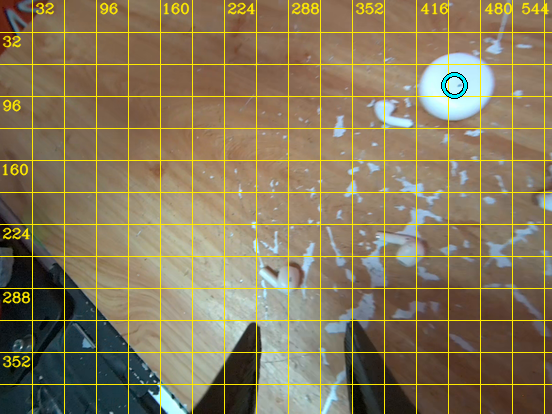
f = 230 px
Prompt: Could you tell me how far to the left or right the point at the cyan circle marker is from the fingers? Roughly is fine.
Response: right by 11 cm

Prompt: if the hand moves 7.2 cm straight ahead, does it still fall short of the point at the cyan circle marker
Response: yes

